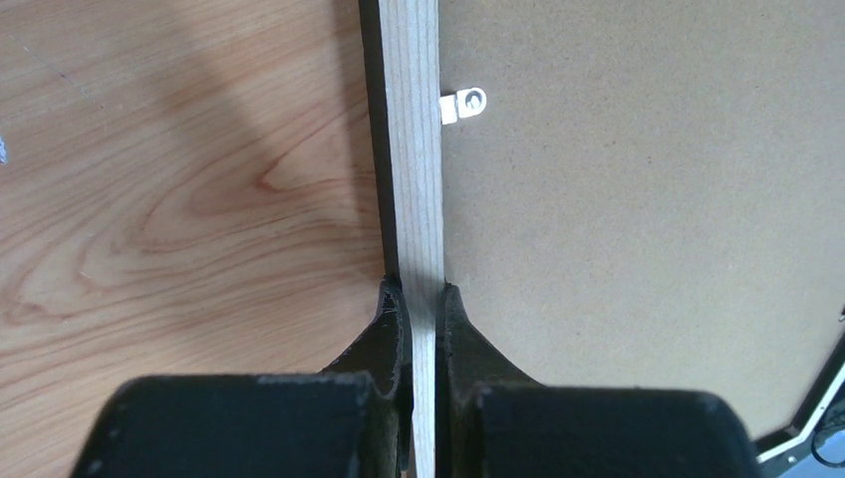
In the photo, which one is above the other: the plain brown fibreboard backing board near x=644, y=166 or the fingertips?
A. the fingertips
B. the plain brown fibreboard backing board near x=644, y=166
B. the plain brown fibreboard backing board near x=644, y=166
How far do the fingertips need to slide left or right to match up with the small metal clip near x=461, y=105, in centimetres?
1.1cm to the right.
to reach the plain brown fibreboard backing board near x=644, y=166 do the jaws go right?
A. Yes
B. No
A. Yes
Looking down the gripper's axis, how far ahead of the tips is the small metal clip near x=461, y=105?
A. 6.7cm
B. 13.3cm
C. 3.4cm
C. 3.4cm
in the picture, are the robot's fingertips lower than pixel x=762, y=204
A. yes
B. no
A. yes
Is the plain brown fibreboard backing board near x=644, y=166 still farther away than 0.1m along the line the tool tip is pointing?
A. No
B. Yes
A. No
